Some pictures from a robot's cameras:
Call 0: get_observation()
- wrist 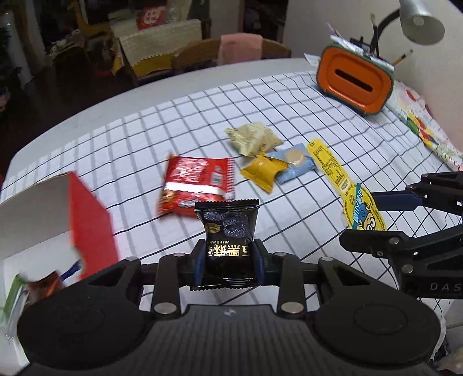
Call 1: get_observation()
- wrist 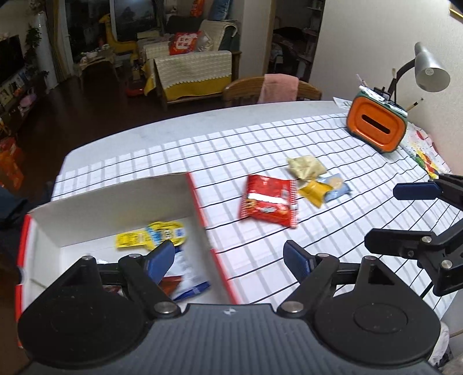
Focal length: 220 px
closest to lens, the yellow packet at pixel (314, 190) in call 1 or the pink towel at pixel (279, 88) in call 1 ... The yellow packet
